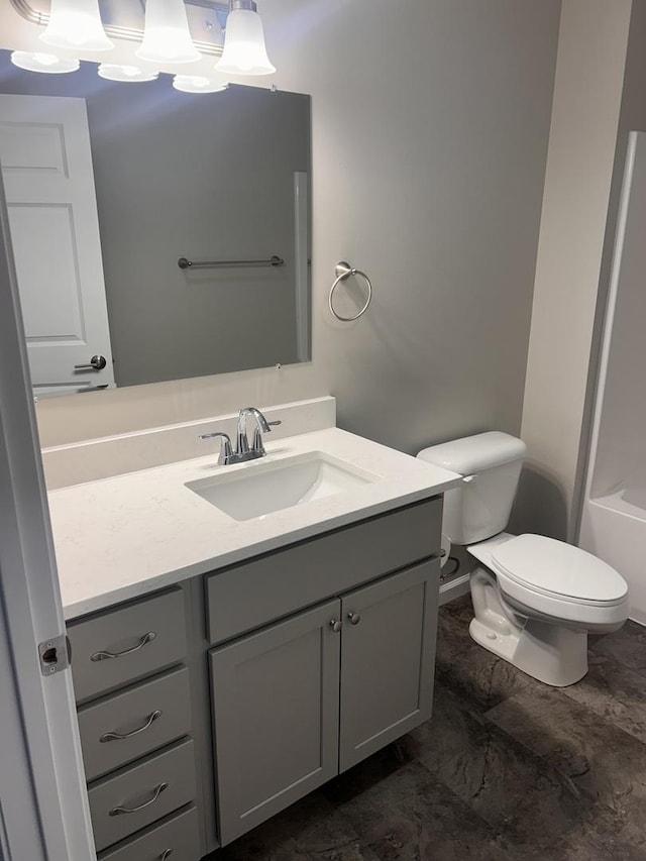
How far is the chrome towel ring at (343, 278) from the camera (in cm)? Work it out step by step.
Endpoints: (345, 261), (345, 323)
True size: about 18.8 cm
Size in pixels = 323 - 261 = 62 px
Focal length: about 670 px
Depth = focal length * true size / size in pixels = 670 * 18.8 / 62 = 203.2 cm
